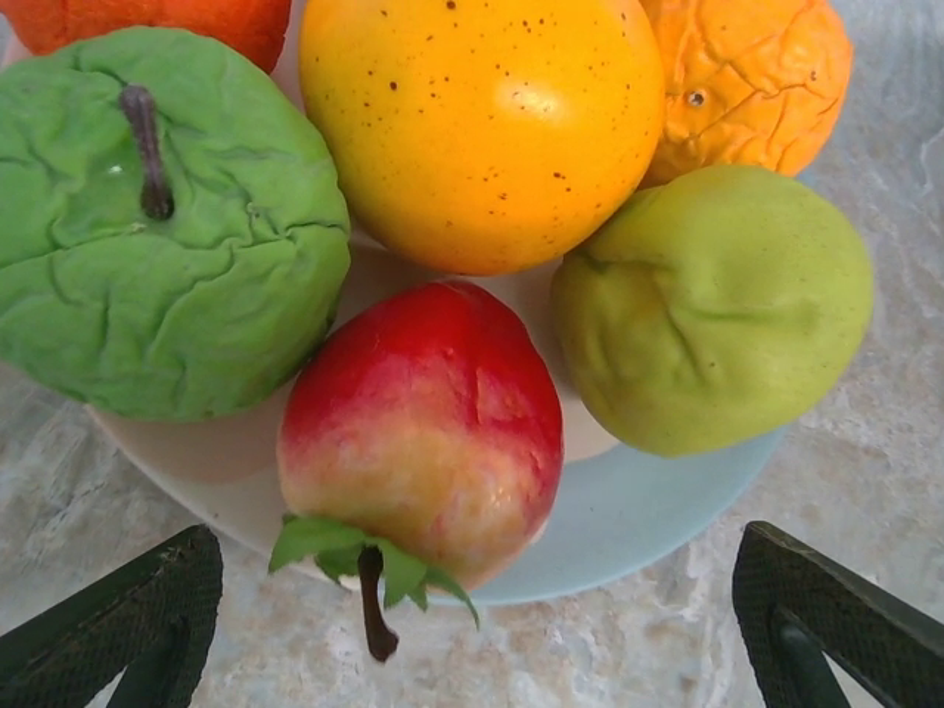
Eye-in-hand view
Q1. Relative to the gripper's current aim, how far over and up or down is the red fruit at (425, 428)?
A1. left 0.009 m and up 0.014 m

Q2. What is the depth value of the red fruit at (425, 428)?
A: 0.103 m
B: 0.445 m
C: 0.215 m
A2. A

